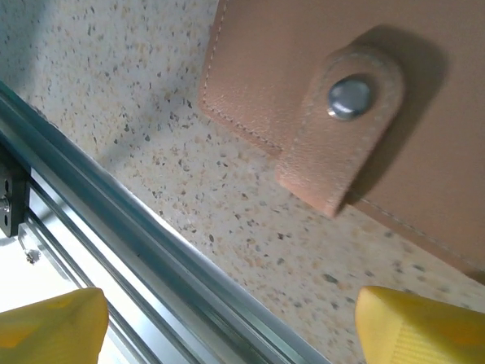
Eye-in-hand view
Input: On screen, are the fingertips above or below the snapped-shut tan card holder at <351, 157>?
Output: The fingertips appear below the snapped-shut tan card holder at <351, 157> in the photo.
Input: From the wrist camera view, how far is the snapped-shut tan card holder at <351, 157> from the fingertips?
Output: I estimate 53 mm.
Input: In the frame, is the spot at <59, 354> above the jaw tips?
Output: No.
